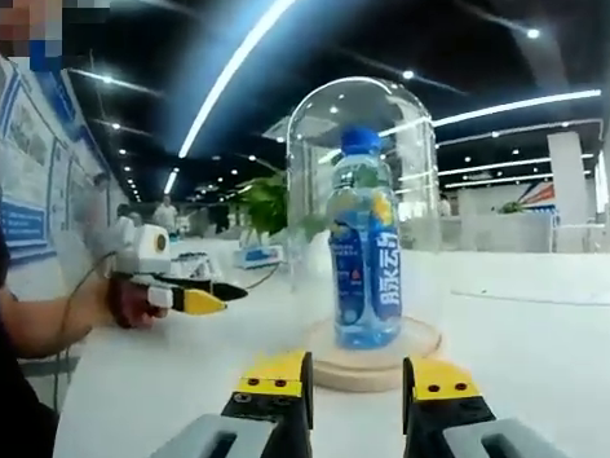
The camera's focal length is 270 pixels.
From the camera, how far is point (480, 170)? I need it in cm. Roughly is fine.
429 centimetres
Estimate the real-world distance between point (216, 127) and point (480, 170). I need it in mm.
4837 millimetres
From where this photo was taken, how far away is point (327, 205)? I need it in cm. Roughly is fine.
26 centimetres
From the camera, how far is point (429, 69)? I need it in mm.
2653 millimetres
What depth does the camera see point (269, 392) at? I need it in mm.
71 millimetres
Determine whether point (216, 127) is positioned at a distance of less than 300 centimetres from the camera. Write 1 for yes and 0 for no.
0
